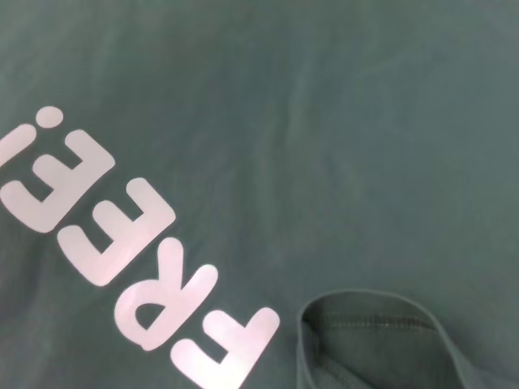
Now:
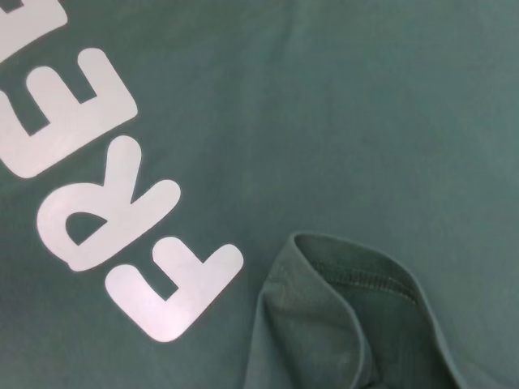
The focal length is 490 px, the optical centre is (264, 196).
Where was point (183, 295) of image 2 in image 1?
[233, 357]
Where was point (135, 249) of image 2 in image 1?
[189, 325]
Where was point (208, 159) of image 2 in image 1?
[235, 241]
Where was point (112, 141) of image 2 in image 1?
[160, 244]
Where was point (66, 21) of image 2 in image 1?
[114, 164]
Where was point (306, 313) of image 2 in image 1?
[340, 355]
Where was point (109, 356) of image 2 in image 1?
out of view
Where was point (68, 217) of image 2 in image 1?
[136, 309]
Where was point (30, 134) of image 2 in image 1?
[101, 253]
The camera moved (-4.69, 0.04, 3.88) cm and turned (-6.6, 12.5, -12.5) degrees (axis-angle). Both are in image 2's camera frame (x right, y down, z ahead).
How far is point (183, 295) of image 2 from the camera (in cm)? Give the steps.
Same point in image 1: (233, 357)
Lens distortion: small
With the camera's turn undone = (233, 357) rotated by (6.6, -12.5, 12.5) degrees = (97, 280)
Disparity in x = 97 - 183 = -86 px
Pixels from centre = 97 - 264 = -167 px
Depth = (focal length * move right - pixels from centre * move ahead) / disparity = (490 * (-4.69) - (-167) * 3.88) / (-86) = (-2298.1 - (-647.96)) / (-86) = -1650.14 / (-86) = 19.2 cm
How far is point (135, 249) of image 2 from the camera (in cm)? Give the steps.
Same point in image 1: (189, 325)
Lens distortion: small
With the camera's turn undone = (189, 325) rotated by (6.6, -12.5, 12.5) degrees = (56, 241)
Disparity in x = 56 - 135 = -79 px
Pixels from centre = 56 - 264 = -208 px
Depth = (focal length * move right - pixels from centre * move ahead) / disparity = (490 * (-4.69) - (-208) * 3.88) / (-79) = (-2298.1 - (-807.04)) / (-79) = -1491.06 / (-79) = 18.9 cm
